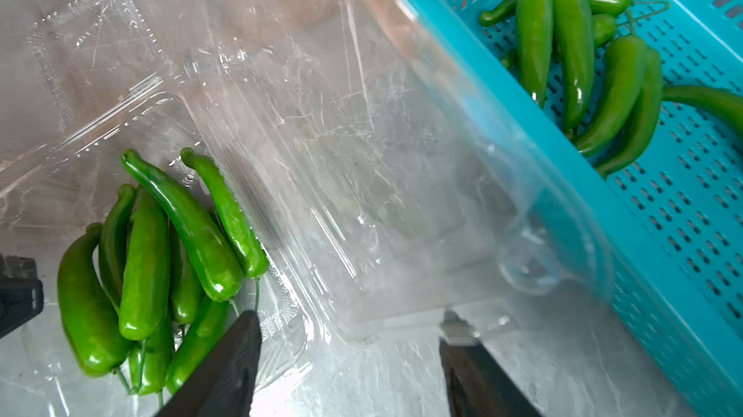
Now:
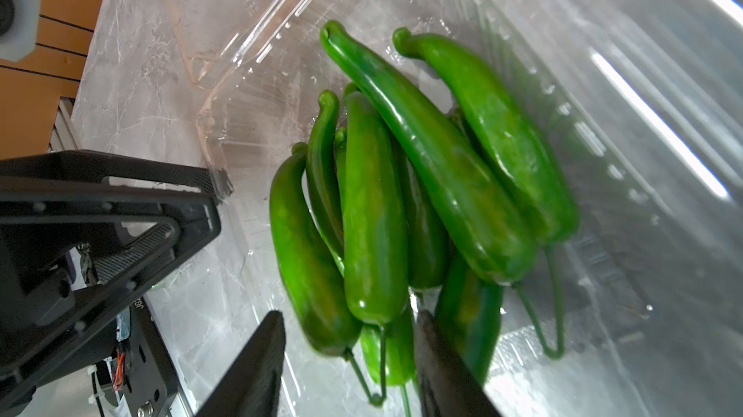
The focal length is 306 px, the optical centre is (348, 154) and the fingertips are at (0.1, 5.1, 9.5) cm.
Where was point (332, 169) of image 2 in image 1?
[119, 244]
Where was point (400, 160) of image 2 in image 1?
[169, 237]
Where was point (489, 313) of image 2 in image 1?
[218, 323]
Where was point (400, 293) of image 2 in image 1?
[158, 315]
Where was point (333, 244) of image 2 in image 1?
[113, 295]
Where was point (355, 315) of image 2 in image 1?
[125, 337]
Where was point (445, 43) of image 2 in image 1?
[210, 163]
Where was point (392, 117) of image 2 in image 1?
[168, 208]
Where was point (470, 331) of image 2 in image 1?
[203, 335]
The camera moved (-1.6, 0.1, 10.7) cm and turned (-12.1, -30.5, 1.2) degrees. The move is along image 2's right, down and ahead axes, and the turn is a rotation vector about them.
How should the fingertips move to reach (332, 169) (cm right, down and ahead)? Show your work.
Match in image 1: (119, 244)
Lens distortion: small
Corrected for the turn = (119, 244) rotated by (12.1, 30.5, -1.2) degrees = (319, 168)
Shift in x = 319 - 332 = -13 px
Pixels from centre = 319 - 348 = -29 px
Depth = (focal length * move right - pixels from centre * move ahead) / shift = (306 * (-1.6) - (-29) * 10.7) / (-13) = (-489.6 - (-310.3)) / (-13) = -179.3 / (-13) = 13.8 cm
Right of the camera = (x - centre x) * depth / focal length = (332 - 348) * 13.8 / 306 = -0.7 cm
Down from the camera = (y - centre y) * depth / focal length = (169 - 154) * 13.8 / 306 = 0.7 cm
From the fingertips = (right, down, depth) - fingertips = (-0.7, 0.7, 13.8) - (0.1, 5.1, 9.5) = (-0.8, -4.4, 4.3) cm
Between the fingers? no
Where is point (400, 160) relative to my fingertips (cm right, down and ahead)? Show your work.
Match in image 1: (169, 237)
Lens distortion: small
Corrected for the turn = (169, 237) rotated by (12.1, 30.5, -1.2) degrees = (353, 164)
Shift in x = 353 - 400 = -47 px
Pixels from centre = 353 - 348 = 5 px
Depth = (focal length * move right - pixels from centre * move ahead) / shift = (306 * (-1.6) - 5 * 10.7) / (-47) = (-489.6 - 53.5) / (-47) = -543.1 / (-47) = 11.6 cm
Right of the camera = (x - centre x) * depth / focal length = (400 - 348) * 11.6 / 306 = 2.0 cm
Down from the camera = (y - centre y) * depth / focal length = (160 - 154) * 11.6 / 306 = 0.2 cm
From the fingertips = (right, down, depth) - fingertips = (2.0, 0.2, 11.6) - (0.1, 5.1, 9.5) = (1.9, -4.9, 2.1) cm
Between the fingers? no
